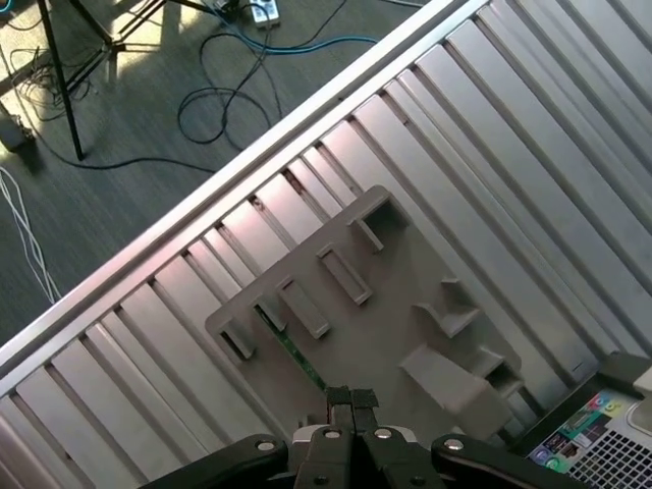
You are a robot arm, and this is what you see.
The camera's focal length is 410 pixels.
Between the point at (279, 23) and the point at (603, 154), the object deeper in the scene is the point at (279, 23).
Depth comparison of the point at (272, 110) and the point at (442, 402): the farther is the point at (272, 110).
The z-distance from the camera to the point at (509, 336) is 37.6 cm.
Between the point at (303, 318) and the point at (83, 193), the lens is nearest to the point at (303, 318).
